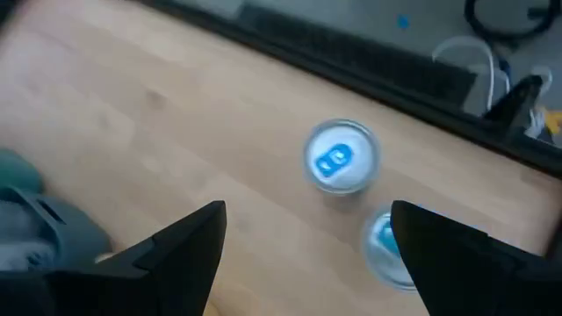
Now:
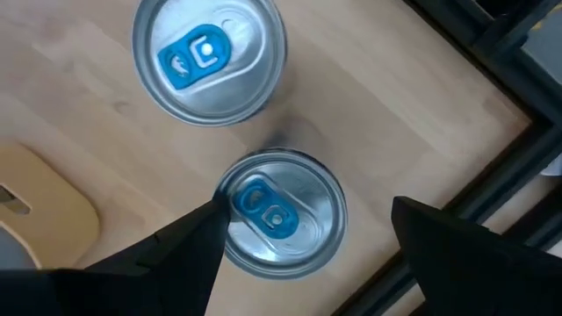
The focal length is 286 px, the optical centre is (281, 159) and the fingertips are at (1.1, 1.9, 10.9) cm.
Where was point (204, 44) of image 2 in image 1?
[338, 152]
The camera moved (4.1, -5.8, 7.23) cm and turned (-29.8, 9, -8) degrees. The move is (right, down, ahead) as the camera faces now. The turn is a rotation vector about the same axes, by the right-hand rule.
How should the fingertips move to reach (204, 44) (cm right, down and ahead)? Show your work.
Match in image 1: (338, 152)
Lens distortion: small
Without the rotation = (338, 152) rotated by (29.8, -9, 8) degrees = (309, -5)
Shift in x = 309 - 204 = 105 px
Pixels from centre = 309 - 281 = 28 px
Depth = (focal length * move right - pixels from centre * move ahead) / shift = (286 * 4.1 - 28 * 7.23) / 105 = (1172.6 - 202.44) / 105 = 970.16 / 105 = 9.2 cm
Right of the camera = (x - centre x) * depth / focal length = (204 - 281) * 9.2 / 286 = -2.5 cm
Down from the camera = (y - centre y) * depth / focal length = (44 - 159) * 9.2 / 286 = -3.7 cm
Offset = (right, down, depth) - fingertips = (-2.5, -3.7, 9.2) - (1.1, 1.9, 10.9) = (-3.6, -5.6, -1.7) cm
Would closing now pinch that exact spot? no
